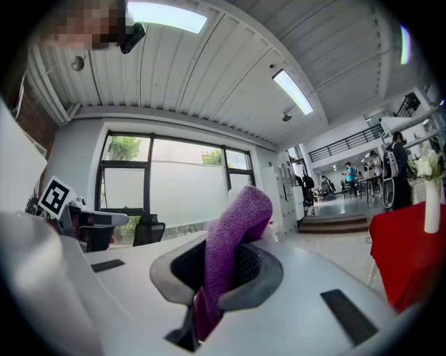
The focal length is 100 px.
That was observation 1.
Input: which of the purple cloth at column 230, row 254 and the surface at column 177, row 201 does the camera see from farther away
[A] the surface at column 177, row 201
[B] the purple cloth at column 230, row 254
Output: [A] the surface at column 177, row 201
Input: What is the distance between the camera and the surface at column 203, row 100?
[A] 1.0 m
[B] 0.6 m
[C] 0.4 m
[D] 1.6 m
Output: [D] 1.6 m
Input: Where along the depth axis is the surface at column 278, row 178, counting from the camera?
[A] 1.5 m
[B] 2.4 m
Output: [B] 2.4 m
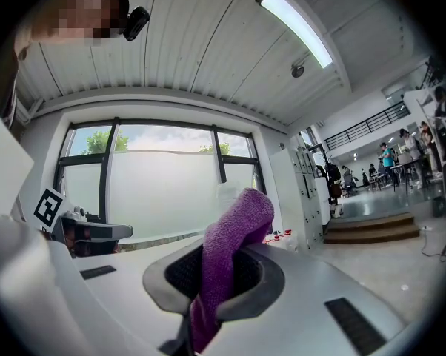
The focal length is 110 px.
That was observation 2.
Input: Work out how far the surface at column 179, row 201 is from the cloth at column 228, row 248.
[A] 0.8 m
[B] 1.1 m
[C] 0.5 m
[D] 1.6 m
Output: [D] 1.6 m
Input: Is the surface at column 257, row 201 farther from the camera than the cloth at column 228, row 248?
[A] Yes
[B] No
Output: [A] Yes
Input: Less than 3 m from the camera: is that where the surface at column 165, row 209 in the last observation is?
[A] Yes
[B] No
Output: [A] Yes
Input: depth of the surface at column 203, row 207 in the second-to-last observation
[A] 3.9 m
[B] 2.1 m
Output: [B] 2.1 m
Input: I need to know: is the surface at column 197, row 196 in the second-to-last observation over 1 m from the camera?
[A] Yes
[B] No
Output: [A] Yes
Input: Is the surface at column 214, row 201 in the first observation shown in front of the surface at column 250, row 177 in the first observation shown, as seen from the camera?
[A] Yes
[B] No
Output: [A] Yes
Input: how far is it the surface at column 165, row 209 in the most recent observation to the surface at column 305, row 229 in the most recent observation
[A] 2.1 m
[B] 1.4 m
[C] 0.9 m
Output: [A] 2.1 m
